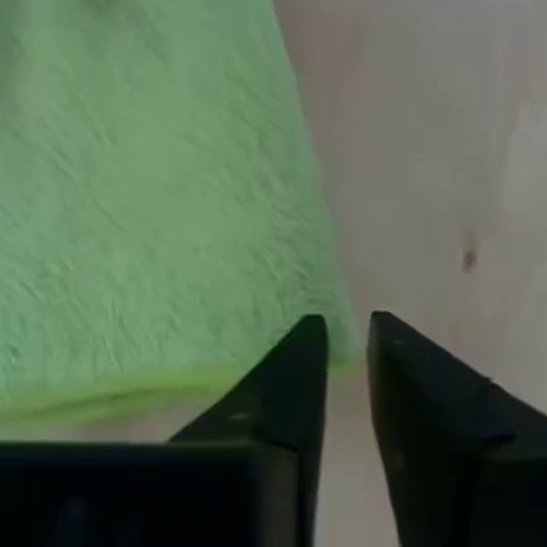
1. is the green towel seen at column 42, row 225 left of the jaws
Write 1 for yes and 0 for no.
1
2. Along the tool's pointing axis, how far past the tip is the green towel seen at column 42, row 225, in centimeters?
3.5 centimeters
